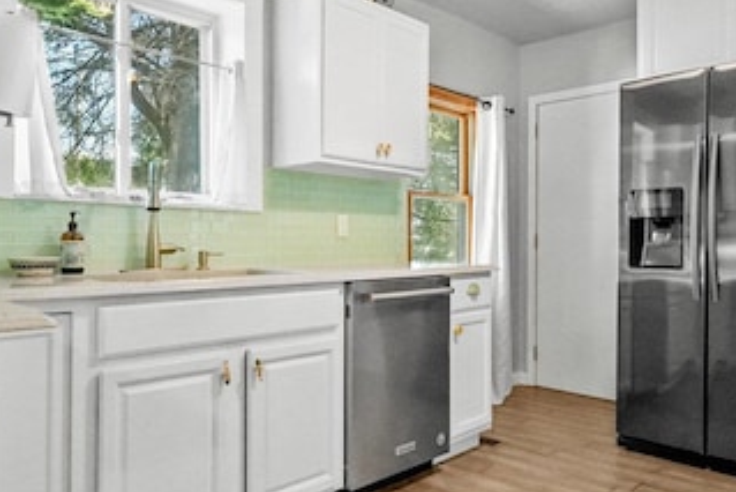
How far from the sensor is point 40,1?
2375 millimetres

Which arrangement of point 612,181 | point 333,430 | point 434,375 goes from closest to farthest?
1. point 333,430
2. point 434,375
3. point 612,181

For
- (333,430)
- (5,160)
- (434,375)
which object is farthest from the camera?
(434,375)

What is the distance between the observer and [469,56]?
4440mm

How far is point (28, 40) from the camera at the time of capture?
203 centimetres

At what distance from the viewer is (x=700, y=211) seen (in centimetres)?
307

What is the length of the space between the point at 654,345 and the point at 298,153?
6.56 ft

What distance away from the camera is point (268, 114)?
9.97ft

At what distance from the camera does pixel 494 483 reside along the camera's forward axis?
287cm

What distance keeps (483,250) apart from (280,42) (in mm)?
2093

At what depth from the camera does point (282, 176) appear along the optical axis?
3108mm

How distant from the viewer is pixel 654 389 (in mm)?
3253

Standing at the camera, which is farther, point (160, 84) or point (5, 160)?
point (160, 84)

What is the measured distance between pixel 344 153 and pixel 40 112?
1314mm

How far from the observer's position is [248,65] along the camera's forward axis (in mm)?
2882

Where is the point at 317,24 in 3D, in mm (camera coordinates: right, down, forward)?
(-240, -1011, 2884)

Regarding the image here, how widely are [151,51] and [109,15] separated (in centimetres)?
21

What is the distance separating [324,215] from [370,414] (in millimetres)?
1115

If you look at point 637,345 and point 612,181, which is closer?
point 637,345

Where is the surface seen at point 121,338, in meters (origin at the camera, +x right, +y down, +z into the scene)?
(-0.73, 0.27, 1.83)

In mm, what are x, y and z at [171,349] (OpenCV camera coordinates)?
(-620, 324, 1961)

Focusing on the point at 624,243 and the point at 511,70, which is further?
the point at 511,70

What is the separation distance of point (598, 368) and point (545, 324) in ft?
1.57
